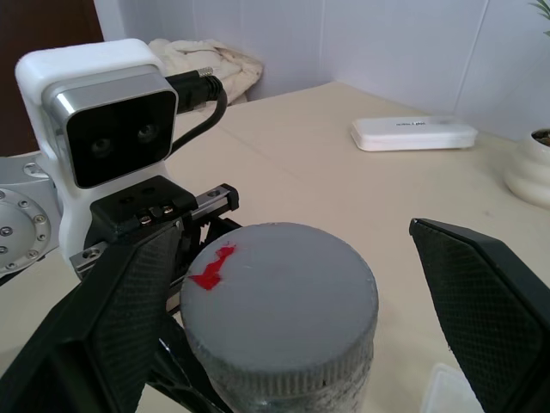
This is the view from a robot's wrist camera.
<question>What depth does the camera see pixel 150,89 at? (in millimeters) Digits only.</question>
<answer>118</answer>
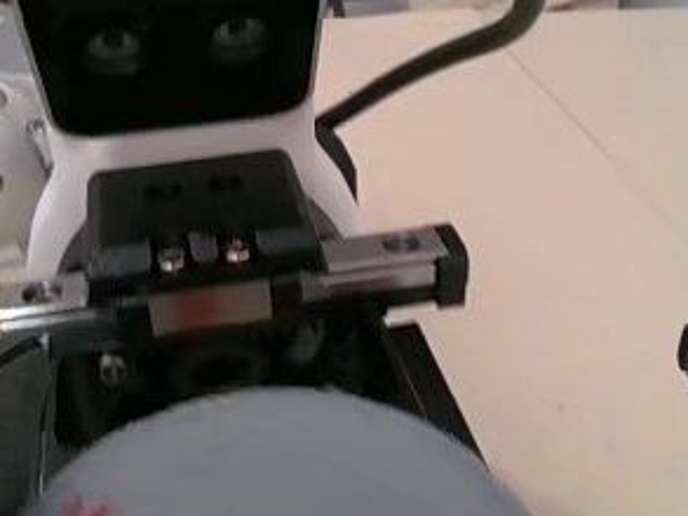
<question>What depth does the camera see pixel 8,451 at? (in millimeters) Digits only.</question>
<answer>79</answer>
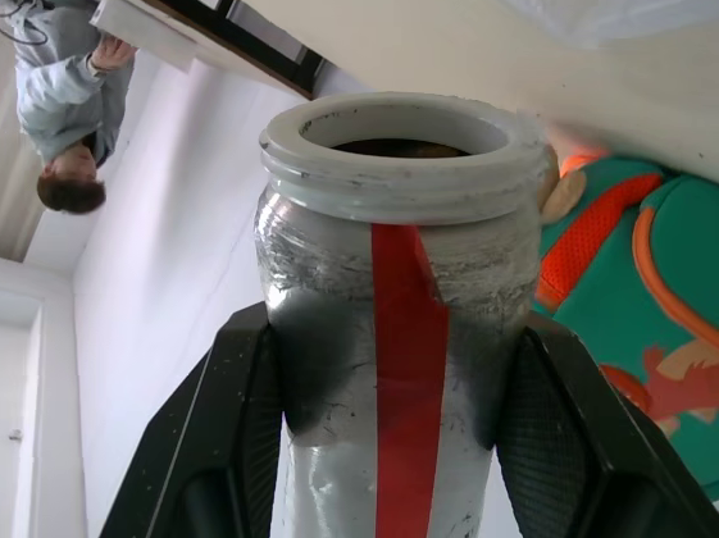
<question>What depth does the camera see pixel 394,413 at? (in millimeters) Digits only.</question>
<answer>73</answer>
